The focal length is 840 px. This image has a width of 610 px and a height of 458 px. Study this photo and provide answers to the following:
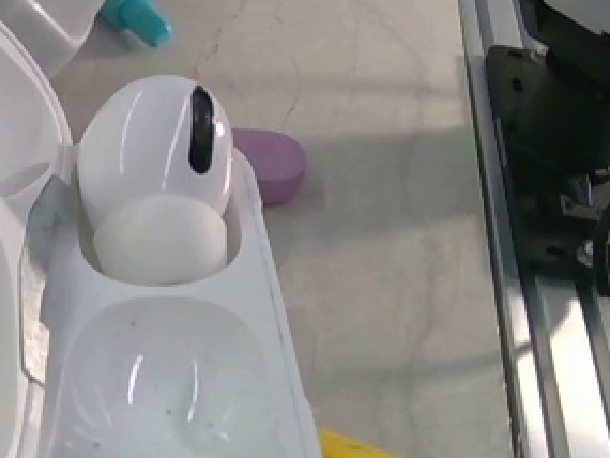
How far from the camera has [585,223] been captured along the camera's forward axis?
0.502 metres

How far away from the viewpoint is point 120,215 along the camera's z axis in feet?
0.240

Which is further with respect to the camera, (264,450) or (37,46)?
(37,46)

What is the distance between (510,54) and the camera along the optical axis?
0.603 meters

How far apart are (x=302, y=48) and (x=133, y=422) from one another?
53.9 cm

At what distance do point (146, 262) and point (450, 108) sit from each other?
512mm

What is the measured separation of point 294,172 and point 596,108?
0.551 feet

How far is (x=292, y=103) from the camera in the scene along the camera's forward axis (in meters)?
0.540

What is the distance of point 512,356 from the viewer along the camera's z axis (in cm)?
44.2

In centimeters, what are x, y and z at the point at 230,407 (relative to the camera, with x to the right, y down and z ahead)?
(-0.6, 1.3, 6.4)

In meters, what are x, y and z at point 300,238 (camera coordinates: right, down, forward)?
(-0.004, 0.005, 0.464)

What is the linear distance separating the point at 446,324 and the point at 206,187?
1.253 ft

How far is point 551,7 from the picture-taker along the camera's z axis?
44.9 centimetres

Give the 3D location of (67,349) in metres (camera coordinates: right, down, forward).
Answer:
(-0.018, 0.009, 0.064)

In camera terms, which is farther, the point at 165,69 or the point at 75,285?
the point at 165,69

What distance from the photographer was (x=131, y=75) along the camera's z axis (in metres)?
0.529

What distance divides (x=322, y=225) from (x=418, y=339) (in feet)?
0.267

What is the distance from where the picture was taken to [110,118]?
77 millimetres

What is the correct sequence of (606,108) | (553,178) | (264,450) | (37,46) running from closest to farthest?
1. (264,450)
2. (37,46)
3. (606,108)
4. (553,178)

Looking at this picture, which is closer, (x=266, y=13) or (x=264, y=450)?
(x=264, y=450)

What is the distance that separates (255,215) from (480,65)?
550mm

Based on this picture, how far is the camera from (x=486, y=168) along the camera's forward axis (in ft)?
1.747

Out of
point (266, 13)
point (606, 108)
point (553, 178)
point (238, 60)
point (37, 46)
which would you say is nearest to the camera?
point (37, 46)
